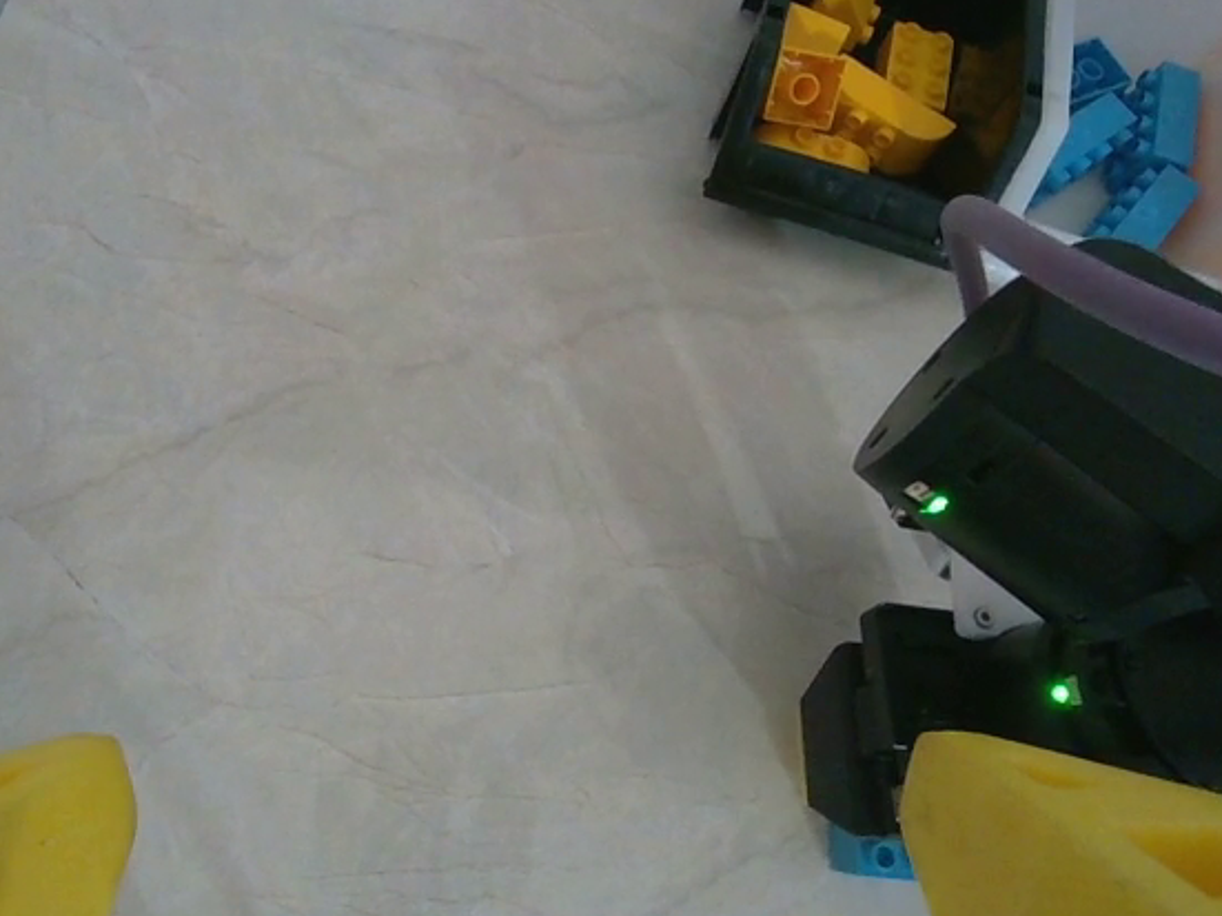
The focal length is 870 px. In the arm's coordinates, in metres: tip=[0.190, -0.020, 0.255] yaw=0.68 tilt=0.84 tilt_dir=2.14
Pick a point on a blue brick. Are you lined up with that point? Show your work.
Blue brick: pixel (1141, 216)
Where the gripper would land if it went straight down: (433, 790)
Error right in the image ~ 0.321 m
Error up in the image ~ 0.244 m
Image right, in the arm's axes = (cos(yaw), sin(yaw)) = (cos(0.68), sin(0.68)) = (0.778, 0.629)
Image up, in the arm's axes = (-sin(yaw), cos(yaw)) = (-0.629, 0.778)
Move = error right * image right + error up * image up = 0.321 * (0.778, 0.629) + 0.244 * (-0.629, 0.778) = (0.096, 0.392) m
New position = tip + move = (0.190, -0.020) + (0.096, 0.392) = (0.286, 0.372) m
Length of the move = sqrt(0.096**2 + 0.392**2) = 0.404 m
Lined up (within 0.02 m)? 0.404 >= 0.02, so no
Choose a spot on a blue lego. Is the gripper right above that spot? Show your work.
Blue lego: pixel (866, 857)
Where the gripper would land if it went straight down: (433, 790)
Error right in the image ~ 0.150 m
Error up in the image ~ -0.024 m
Image right, in the arm's axes = (cos(yaw), sin(yaw)) = (cos(0.68), sin(0.68)) = (0.778, 0.629)
Image up, in the arm's axes = (-sin(yaw), cos(yaw)) = (-0.629, 0.778)
Move = error right * image right + error up * image up = 0.150 * (0.778, 0.629) + (-0.024) * (-0.629, 0.778) = (0.132, 0.076) m
New position = tip + move = (0.190, -0.020) + (0.132, 0.076) = (0.322, 0.056) m
Length of the move = sqrt(0.132**2 + 0.076**2) = 0.152 m
Lined up (within 0.02 m)? 0.152 >= 0.02, so no
